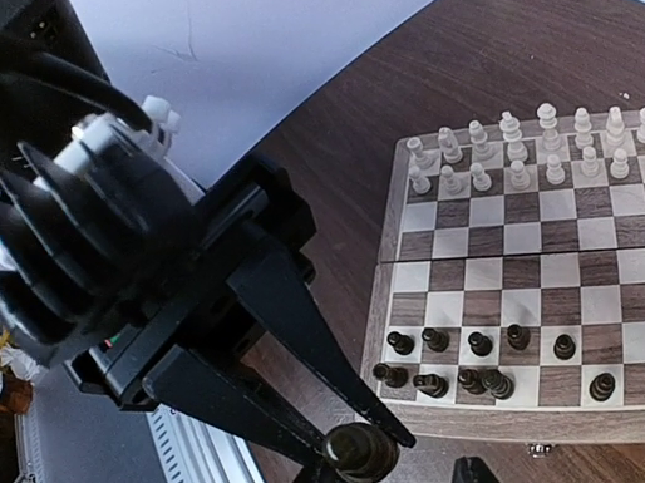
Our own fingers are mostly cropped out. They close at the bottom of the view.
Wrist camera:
the dark pawn near x=402, y=343 lateral displacement from the gripper axis: right by 0.9 cm
the board near x=602, y=260 fingertip range: 26.5 cm
the dark pawn near x=402, y=343 offset from the fingertips along pointing direction: 20.1 cm
